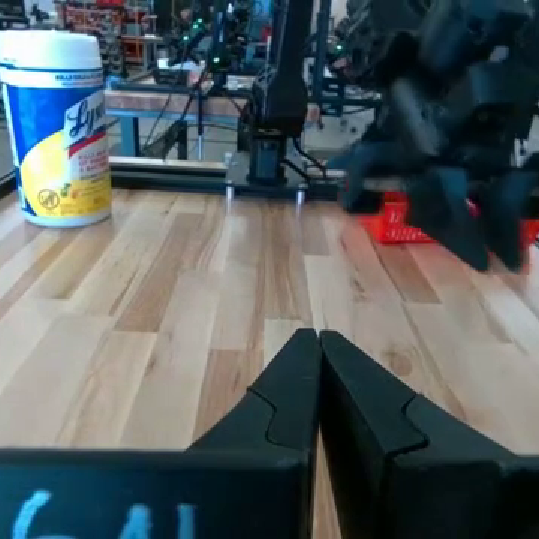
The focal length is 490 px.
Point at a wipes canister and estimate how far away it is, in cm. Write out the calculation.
Location: (48, 60)
Opposite edges: (47, 31), (63, 225)
Size in the image = √((63 - 47)² + (225 - 31)²) = 195 px
Real size ≈ 21.0 cm
Depth = focal length × real size / size in the image = 490 × 21.0 / 195 = 52.8 cm
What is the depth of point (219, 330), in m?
0.417
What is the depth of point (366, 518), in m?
0.070
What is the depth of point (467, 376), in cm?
38.0
